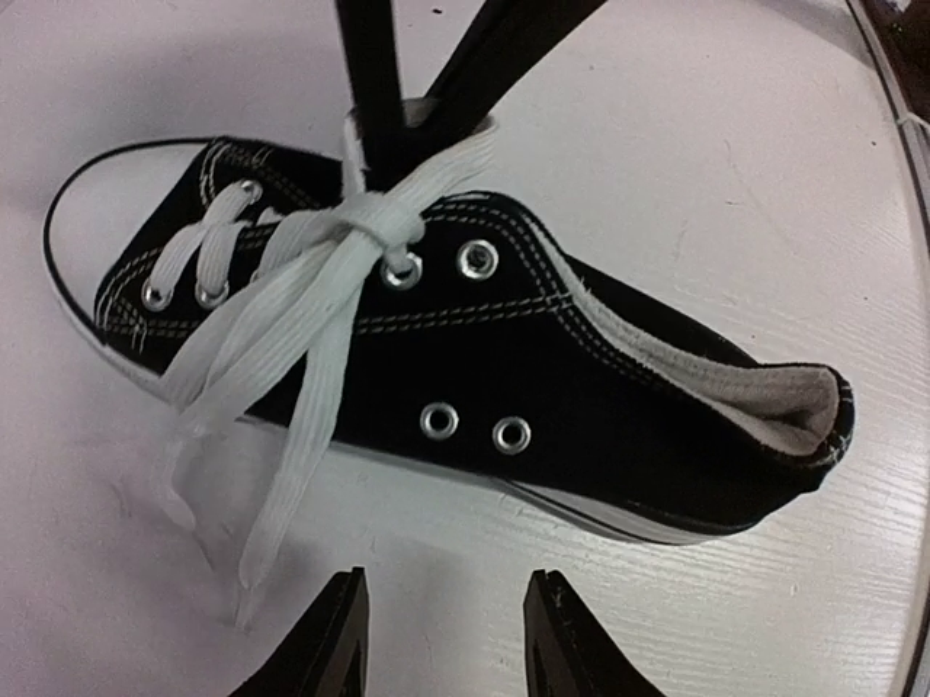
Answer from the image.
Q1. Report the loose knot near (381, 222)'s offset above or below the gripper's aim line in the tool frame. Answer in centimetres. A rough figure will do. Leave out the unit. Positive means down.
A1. -7

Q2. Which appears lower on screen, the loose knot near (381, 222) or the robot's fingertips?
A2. the robot's fingertips

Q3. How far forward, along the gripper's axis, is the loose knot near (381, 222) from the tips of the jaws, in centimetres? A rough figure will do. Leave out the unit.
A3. 3

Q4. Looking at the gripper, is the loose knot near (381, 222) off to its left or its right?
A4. left

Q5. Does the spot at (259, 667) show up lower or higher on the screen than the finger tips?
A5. lower

